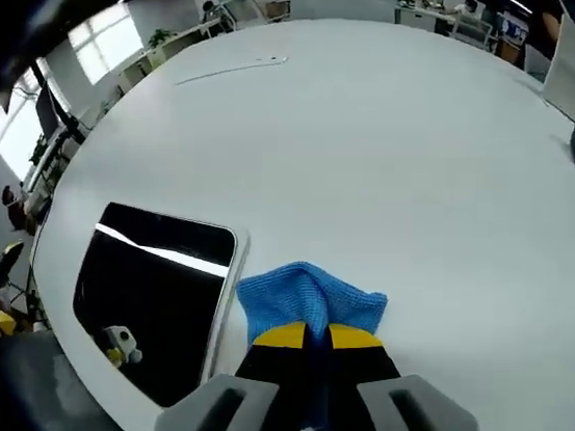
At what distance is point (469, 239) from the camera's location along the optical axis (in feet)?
0.395

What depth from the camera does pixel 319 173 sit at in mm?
170

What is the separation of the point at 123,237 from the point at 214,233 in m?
0.113

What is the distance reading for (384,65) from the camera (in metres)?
0.274

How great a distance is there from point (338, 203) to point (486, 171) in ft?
0.530

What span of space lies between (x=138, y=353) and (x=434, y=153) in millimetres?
306

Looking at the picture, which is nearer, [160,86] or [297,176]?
[297,176]

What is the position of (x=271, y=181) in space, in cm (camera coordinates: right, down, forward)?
(-1.3, -2.8, 17.5)

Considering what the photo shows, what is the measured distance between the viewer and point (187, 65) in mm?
450

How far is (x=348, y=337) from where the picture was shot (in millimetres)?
87

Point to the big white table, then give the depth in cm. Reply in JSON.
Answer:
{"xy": [375, 140], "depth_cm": 18.1}

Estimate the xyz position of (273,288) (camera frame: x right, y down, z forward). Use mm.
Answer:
(-8, 39, 114)

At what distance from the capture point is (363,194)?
15.4cm

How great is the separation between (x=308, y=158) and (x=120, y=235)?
200 millimetres

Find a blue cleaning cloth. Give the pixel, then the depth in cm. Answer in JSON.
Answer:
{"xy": [309, 296], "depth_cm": 10.4}

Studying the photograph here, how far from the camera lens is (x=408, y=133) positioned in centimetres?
18.2

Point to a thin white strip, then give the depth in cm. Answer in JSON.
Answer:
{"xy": [233, 70], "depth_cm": 33.9}

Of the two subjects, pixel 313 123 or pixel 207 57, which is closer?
pixel 313 123

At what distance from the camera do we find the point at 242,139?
0.211 meters

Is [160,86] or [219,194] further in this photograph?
[160,86]
